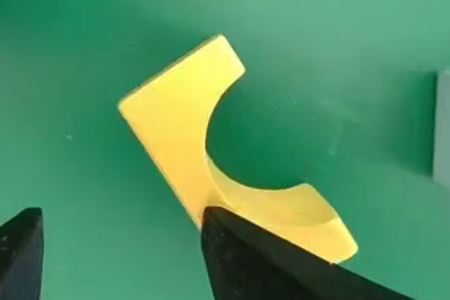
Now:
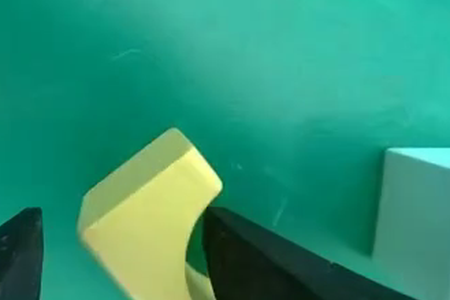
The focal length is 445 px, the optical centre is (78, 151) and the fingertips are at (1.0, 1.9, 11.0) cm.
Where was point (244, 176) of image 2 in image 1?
[299, 110]
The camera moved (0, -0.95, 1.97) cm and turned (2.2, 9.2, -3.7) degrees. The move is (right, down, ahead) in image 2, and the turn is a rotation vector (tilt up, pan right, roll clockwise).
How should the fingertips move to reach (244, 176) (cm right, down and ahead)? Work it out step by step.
Same point in image 1: (299, 110)
Lens distortion: small
With the camera's turn undone = (299, 110) rotated by (-2.2, -9.2, 3.7) degrees = (217, 140)
Shift in y = 140 − 176 = -36 px
Pixels from centre = 140 − 151 = -11 px
Depth = (focal length × move down − pixels from centre × move ahead) / shift = (445 × (-0.95) − (-11) × 1.97) / (-36) = (-422.75 − (-21.67)) / (-36) = -401.08 / (-36) = 11.1 cm
Right of the camera = (x − centre x) × depth / focal length = (244 − 78) × 11.1 / 445 = 4.1 cm
Down from the camera = (y − centre y) × depth / focal length = (176 − 151) × 11.1 / 445 = 0.6 cm
Offset = (right, down, depth) − fingertips = (4.1, 0.6, 11.1) − (1.0, 1.9, 11.0) = (3.1, -1.3, 0.1) cm
Is that point where the fingertips would close? maybe
